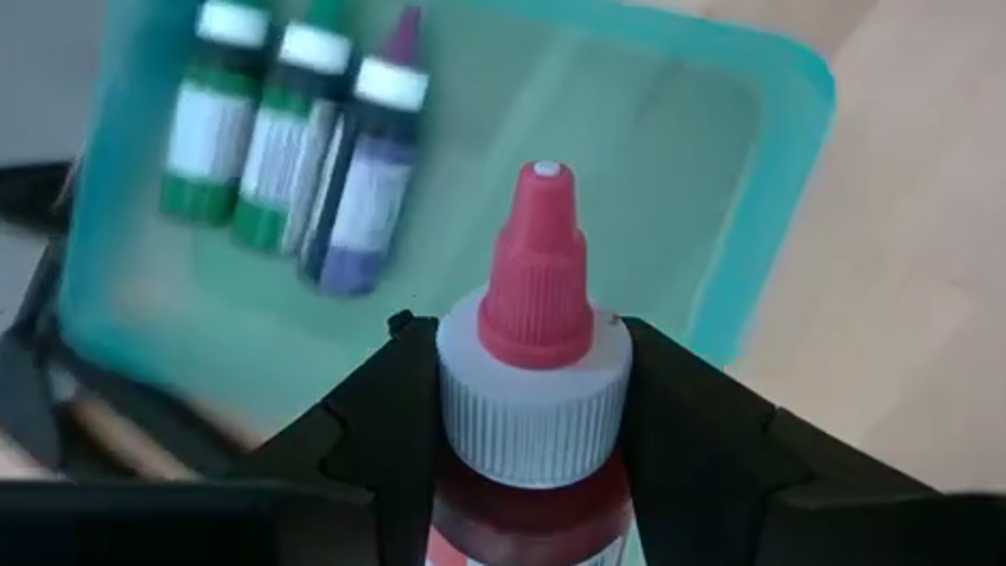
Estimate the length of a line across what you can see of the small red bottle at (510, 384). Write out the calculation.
Physical size ≈ 2.3 cm
Opposite edges: (443, 380), (625, 391)
Size in pixels = √((625 - 443)² + (391 - 380)²) = 182 px
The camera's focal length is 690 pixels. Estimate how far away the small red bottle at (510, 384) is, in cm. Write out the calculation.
Depth = focal length · physical size / size in pixels = 690 · 2.3 / 182 = 8.7 cm
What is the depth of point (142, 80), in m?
0.304
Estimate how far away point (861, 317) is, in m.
0.265
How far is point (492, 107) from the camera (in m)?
0.292
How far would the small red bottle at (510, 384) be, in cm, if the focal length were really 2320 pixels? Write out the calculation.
Depth = focal length · physical size / size in pixels = 2320 · 2.3 / 182 = 29.3 cm
